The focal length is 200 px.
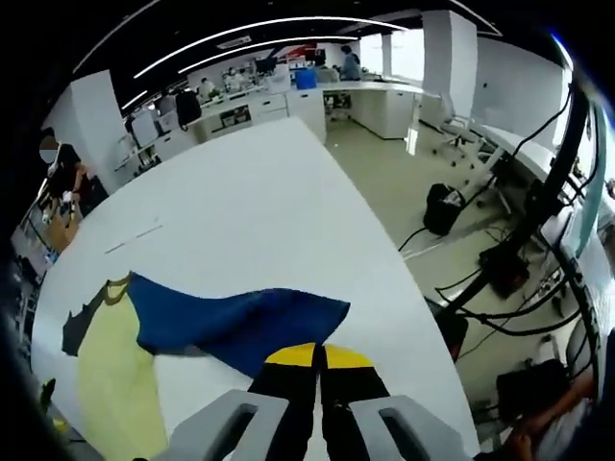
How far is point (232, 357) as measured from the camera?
171mm

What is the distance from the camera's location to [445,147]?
1.986 metres

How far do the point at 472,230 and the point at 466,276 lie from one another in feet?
1.511

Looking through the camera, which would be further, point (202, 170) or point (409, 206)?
point (409, 206)

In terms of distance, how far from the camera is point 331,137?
2.342 meters

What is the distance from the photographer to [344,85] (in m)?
1.750

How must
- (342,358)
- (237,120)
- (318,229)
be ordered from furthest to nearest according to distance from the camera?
(237,120)
(318,229)
(342,358)

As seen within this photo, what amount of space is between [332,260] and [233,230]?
0.163 metres

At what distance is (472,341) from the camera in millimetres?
795

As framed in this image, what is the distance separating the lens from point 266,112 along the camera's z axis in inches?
67.63

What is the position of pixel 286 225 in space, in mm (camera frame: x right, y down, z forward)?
(-41, -34, 293)

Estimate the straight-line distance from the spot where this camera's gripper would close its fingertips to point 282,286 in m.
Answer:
0.120

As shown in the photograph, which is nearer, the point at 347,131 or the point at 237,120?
the point at 347,131

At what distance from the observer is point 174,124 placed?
1.495 metres

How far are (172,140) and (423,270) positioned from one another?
2.583 m

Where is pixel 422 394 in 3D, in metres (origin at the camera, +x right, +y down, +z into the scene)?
(0.107, 0.146, 0.145)

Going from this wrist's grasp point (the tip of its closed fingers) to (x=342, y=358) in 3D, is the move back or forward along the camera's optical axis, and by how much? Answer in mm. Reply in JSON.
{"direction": "back", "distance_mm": 37}

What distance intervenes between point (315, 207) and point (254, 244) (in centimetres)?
10.7

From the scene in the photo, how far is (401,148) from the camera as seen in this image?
2.075 m

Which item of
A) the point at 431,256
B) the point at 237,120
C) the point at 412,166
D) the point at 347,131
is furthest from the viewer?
the point at 237,120

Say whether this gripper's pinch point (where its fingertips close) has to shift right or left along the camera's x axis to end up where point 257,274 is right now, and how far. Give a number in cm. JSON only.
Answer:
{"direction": "left", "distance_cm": 8.5}

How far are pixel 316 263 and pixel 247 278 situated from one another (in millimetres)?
90

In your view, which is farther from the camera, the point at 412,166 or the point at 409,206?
the point at 412,166

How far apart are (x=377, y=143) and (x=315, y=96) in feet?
3.094

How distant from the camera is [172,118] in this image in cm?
144.3

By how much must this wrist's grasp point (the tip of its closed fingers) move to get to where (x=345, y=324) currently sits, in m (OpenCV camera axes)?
(0.020, 0.024, 0.075)

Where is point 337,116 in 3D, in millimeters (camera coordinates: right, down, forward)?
(381, -2259, 2930)
